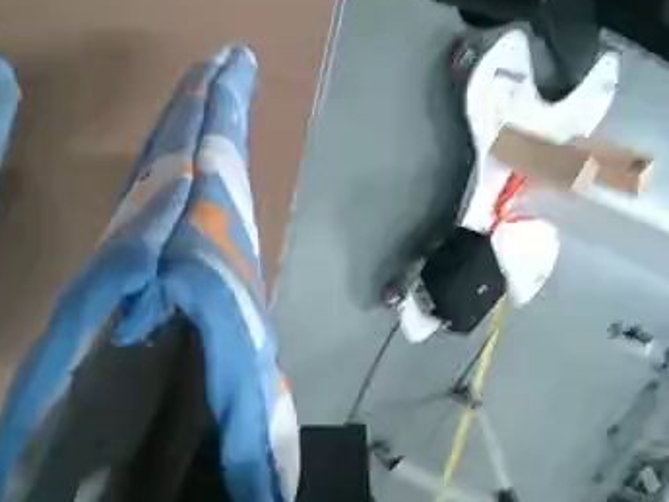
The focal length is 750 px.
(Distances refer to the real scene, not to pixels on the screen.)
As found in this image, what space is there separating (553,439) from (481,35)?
2.639 metres

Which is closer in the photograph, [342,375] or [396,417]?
[342,375]

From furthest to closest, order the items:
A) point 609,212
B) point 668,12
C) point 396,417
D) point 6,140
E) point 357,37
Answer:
1. point 396,417
2. point 609,212
3. point 357,37
4. point 668,12
5. point 6,140

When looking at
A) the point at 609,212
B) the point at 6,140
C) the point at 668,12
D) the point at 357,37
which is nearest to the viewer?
the point at 6,140

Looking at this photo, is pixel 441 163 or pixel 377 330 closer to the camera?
pixel 441 163

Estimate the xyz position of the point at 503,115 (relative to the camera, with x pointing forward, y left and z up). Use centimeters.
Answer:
(191.5, -43.2, 34.9)

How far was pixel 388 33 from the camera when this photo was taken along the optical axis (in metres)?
1.648

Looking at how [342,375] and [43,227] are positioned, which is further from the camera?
[342,375]

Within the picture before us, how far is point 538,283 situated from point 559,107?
0.625 metres

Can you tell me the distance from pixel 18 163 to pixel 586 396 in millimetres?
4004

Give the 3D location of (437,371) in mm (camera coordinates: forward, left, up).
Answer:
(2548, -347, -405)

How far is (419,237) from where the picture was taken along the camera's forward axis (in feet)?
6.917

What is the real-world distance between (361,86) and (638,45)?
679 millimetres

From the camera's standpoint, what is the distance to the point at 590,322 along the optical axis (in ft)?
11.575

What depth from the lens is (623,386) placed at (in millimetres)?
4442

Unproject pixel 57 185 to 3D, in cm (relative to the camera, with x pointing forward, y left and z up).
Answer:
(36.2, 13.4, 3.2)

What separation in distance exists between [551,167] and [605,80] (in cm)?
59.6

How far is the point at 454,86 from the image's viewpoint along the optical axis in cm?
190.8

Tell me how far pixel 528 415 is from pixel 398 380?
1294mm

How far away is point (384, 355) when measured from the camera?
225.3cm

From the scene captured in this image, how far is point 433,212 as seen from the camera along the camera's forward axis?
2.103 metres

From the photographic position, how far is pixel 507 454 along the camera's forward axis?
3.437 m

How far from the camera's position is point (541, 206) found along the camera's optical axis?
207.9 centimetres
